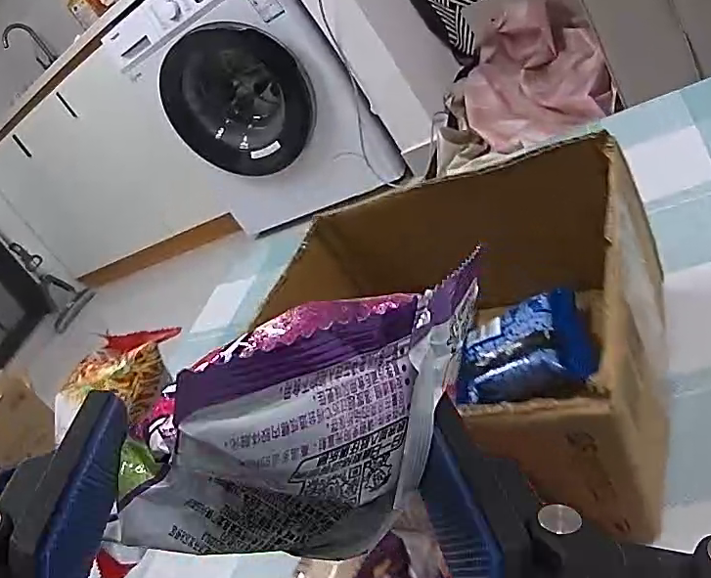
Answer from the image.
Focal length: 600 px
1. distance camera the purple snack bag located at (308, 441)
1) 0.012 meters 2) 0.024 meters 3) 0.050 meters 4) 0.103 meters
4)
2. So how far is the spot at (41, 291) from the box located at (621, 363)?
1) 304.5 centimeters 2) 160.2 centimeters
1)
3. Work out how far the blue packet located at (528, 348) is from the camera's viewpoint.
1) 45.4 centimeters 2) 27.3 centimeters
2)
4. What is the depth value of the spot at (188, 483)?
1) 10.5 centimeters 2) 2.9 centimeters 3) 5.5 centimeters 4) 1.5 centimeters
1)
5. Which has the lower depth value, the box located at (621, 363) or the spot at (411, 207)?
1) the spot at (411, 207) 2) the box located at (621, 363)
2)
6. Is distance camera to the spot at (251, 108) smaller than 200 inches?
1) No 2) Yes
2)
